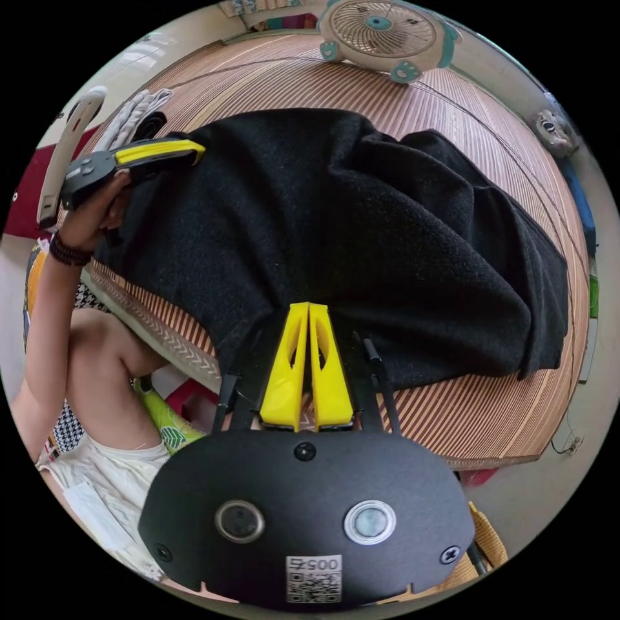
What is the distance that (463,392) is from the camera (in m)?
0.172

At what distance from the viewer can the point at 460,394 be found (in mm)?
173

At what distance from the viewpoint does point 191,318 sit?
19.2 centimetres

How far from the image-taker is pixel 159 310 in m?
0.200

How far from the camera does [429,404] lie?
177mm

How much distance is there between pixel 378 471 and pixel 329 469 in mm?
14

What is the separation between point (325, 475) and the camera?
0.126ft

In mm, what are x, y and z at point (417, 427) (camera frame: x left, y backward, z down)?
(-131, -178, 143)

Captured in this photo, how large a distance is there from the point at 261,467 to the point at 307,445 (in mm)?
16

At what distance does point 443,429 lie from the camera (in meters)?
0.175

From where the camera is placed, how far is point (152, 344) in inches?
8.43

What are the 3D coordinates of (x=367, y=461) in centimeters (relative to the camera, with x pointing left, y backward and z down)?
(-1.6, -4.1, 4.3)

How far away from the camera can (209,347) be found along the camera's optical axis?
0.634 feet

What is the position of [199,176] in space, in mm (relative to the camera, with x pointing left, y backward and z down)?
(142, -160, -170)
